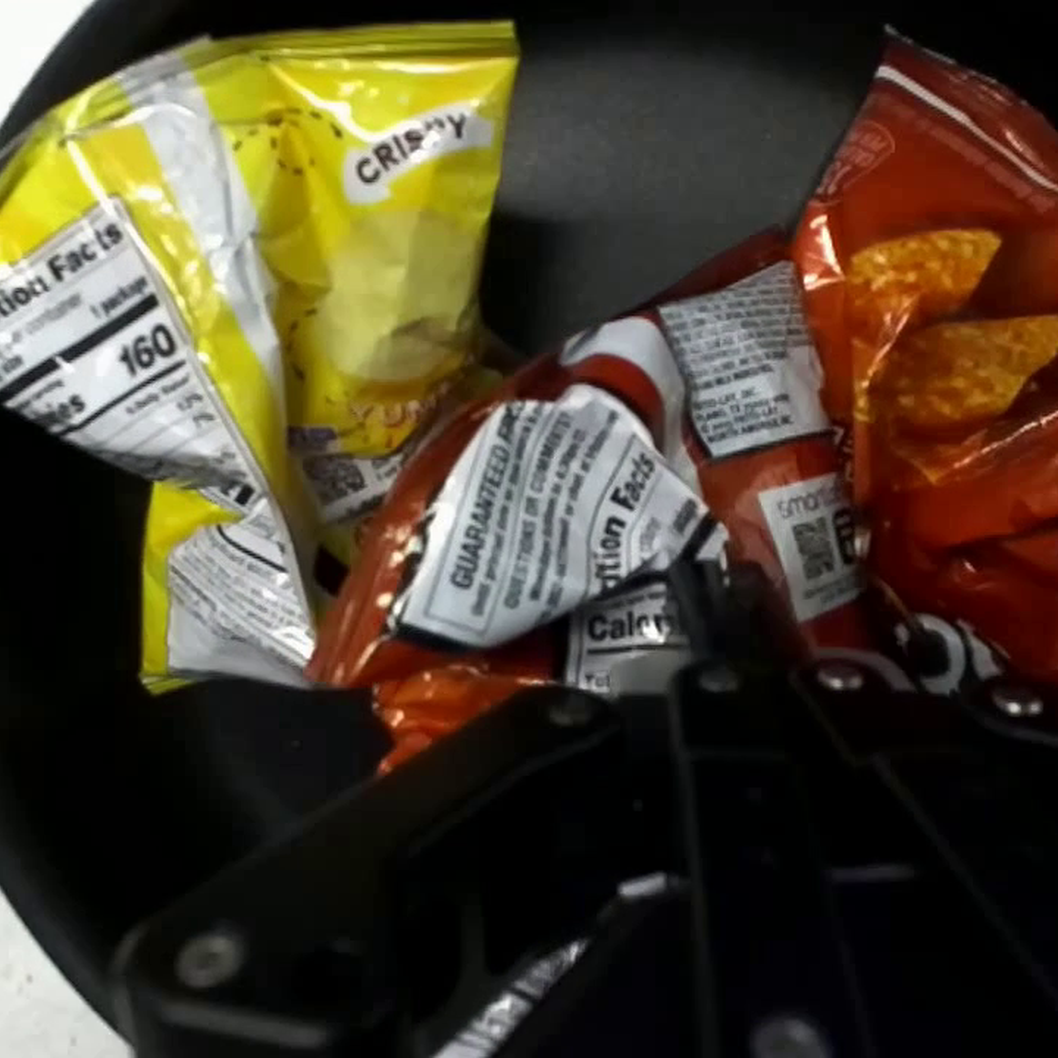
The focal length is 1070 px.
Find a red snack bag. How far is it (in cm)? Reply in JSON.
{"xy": [1046, 384], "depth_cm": 20.2}
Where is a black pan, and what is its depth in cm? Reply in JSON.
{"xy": [681, 112], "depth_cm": 24.1}
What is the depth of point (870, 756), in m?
0.10
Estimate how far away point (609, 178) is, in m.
0.24
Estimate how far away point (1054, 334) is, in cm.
19.5
